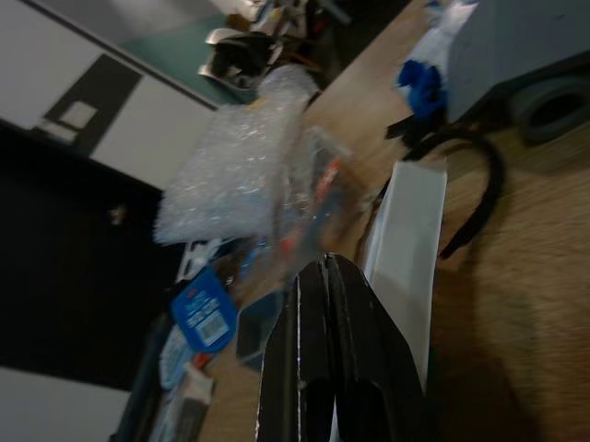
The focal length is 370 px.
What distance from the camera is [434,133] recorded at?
265 millimetres

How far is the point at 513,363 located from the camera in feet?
0.495

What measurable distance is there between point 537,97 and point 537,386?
0.126m

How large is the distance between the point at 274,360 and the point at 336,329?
1.5cm

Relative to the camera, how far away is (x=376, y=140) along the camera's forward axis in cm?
34.4

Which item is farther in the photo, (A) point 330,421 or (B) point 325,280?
(B) point 325,280

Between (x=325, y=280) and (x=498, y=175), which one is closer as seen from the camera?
(x=325, y=280)

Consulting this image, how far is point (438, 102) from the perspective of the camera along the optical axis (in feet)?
0.839

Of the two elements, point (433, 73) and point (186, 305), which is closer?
point (433, 73)

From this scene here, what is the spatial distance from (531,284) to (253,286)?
0.304 m

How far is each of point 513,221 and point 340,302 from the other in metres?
0.142

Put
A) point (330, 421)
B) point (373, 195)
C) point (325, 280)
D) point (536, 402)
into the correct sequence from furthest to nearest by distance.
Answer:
1. point (373, 195)
2. point (536, 402)
3. point (325, 280)
4. point (330, 421)

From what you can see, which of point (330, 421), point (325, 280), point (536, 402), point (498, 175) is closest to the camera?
point (330, 421)

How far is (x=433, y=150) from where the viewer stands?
0.267 m

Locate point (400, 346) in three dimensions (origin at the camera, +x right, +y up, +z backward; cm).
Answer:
(2.1, -2.5, -7.2)

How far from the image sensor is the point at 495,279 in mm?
175

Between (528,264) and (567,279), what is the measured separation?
17 mm

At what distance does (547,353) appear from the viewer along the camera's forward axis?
143 mm

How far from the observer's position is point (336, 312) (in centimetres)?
8.2

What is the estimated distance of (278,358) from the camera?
0.231ft

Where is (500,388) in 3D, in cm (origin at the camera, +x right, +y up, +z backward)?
(8.4, -7.0, -15.1)

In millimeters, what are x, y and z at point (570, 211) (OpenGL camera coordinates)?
(121, 2, -162)
